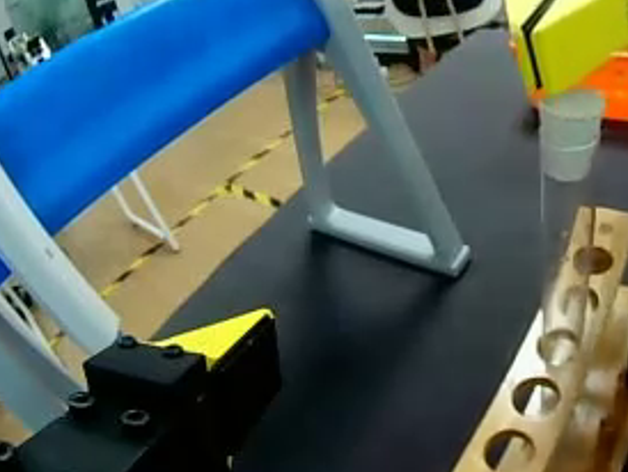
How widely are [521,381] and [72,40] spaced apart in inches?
238.51

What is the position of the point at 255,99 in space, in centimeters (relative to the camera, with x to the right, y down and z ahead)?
(-37.9, -81.3, 290.7)

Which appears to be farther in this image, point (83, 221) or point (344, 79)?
point (83, 221)

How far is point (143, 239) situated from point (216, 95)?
2017 mm

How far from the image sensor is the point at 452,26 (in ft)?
4.71

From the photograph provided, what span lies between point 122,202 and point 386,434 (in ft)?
7.00

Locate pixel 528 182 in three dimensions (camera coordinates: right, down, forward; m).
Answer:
(0.202, -0.048, 0.427)

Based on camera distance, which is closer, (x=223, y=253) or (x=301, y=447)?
(x=301, y=447)

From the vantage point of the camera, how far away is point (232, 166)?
234.6 cm

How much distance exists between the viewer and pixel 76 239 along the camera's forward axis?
2.35 metres

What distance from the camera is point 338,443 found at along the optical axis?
0.31 metres

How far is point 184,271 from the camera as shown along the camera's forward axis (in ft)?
6.04

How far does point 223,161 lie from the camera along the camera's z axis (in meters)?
2.41

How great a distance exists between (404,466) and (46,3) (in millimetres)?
6003

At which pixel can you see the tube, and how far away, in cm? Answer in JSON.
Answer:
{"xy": [569, 134], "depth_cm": 13.0}

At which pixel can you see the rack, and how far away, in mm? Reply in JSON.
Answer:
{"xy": [548, 447], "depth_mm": 177}

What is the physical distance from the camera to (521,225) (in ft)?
1.28

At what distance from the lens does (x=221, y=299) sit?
45.7 centimetres
